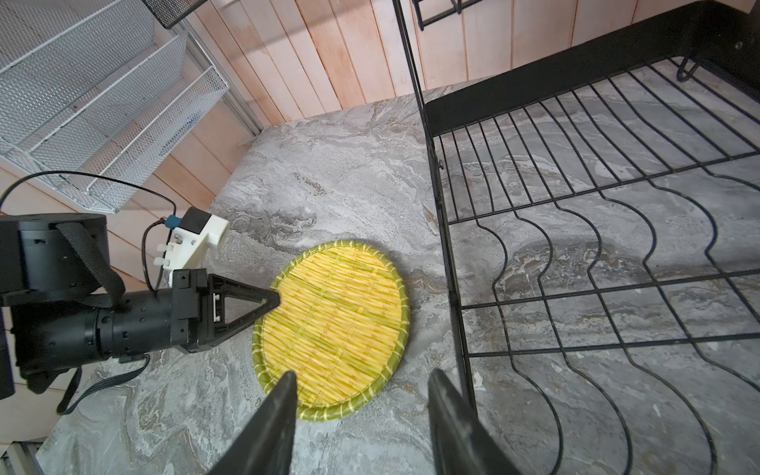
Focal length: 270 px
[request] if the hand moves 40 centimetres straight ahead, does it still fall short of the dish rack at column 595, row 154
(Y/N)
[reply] N.
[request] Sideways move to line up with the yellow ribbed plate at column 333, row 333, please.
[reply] About 2.7 centimetres left, I think.
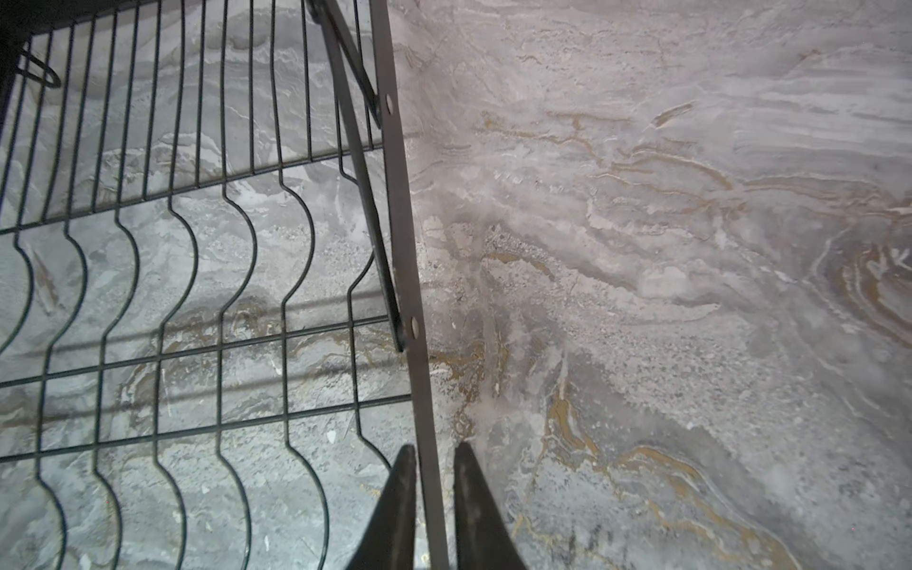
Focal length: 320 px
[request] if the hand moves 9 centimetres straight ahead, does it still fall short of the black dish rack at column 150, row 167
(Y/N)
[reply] Y.
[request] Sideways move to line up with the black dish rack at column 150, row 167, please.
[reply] About 19.6 centimetres left, I think.
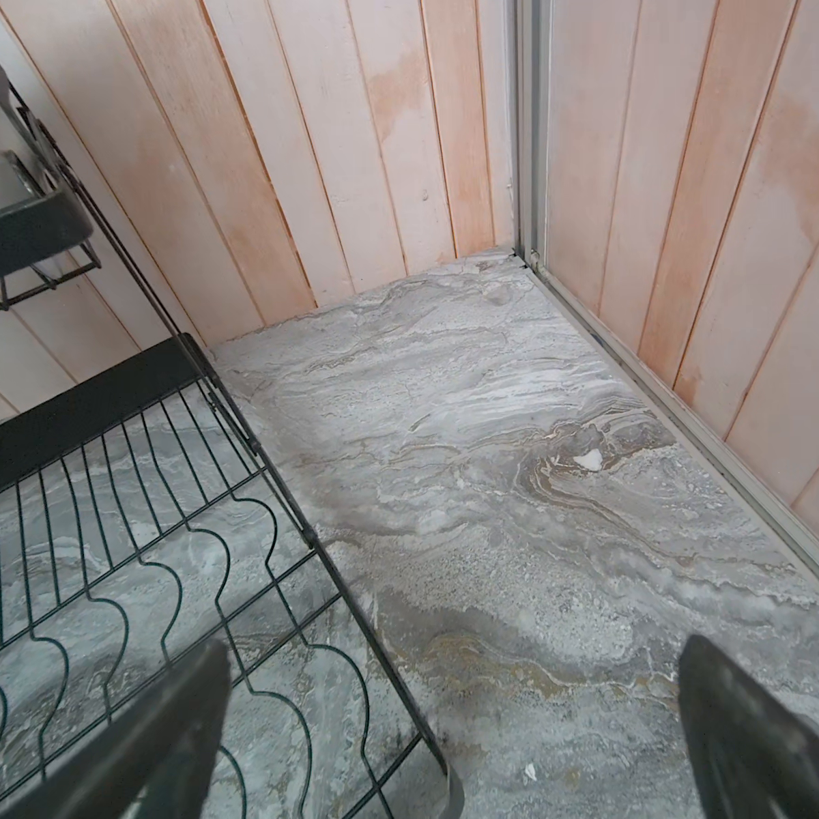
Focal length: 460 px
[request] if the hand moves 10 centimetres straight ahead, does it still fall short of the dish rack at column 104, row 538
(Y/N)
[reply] Y.
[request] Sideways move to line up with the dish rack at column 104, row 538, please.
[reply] About 27.4 centimetres left, I think.
